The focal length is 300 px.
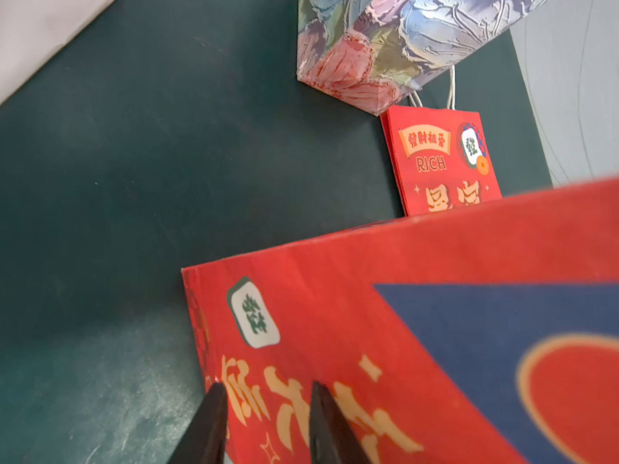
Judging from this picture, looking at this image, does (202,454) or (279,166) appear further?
(279,166)

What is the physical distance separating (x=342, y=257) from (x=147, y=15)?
243 mm

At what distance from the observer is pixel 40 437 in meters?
0.138

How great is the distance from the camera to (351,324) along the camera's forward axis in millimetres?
77

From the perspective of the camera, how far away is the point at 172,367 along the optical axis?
182 mm

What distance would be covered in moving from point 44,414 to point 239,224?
0.156 metres

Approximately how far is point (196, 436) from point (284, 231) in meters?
0.187

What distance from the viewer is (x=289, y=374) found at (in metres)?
0.102

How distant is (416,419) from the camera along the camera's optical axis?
0.068 meters

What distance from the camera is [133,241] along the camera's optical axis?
179 mm

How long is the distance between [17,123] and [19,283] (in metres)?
0.087

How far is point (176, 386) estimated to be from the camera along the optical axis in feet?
0.593

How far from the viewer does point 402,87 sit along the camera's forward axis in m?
0.299

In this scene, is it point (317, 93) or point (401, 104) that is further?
point (401, 104)

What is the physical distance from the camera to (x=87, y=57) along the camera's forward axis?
0.179 meters

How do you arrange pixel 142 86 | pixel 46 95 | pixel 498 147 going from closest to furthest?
pixel 46 95 → pixel 142 86 → pixel 498 147

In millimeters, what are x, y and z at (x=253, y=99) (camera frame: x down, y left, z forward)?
(-107, 49, 252)

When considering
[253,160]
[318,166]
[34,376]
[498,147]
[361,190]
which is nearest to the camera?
[34,376]

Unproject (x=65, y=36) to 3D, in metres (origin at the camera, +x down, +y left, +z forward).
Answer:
(-0.116, 0.155, 0.168)

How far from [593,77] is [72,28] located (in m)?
0.785

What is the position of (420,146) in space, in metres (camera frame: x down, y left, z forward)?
(-0.094, -0.126, 0.369)

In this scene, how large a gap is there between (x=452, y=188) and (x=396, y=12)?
0.225 metres

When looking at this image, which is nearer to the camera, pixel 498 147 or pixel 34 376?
pixel 34 376
